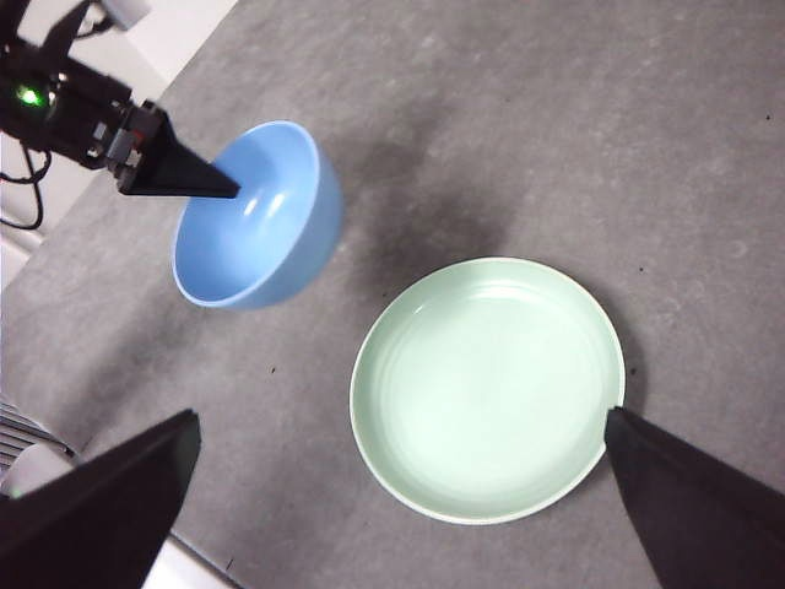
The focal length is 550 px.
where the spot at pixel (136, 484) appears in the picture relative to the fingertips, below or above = below
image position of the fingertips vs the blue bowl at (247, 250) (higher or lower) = lower
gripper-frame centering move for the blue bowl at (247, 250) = 12.4 centimetres to the left and 5.7 centimetres down
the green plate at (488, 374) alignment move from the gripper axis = 6.5 centimetres to the right and 13.7 centimetres down
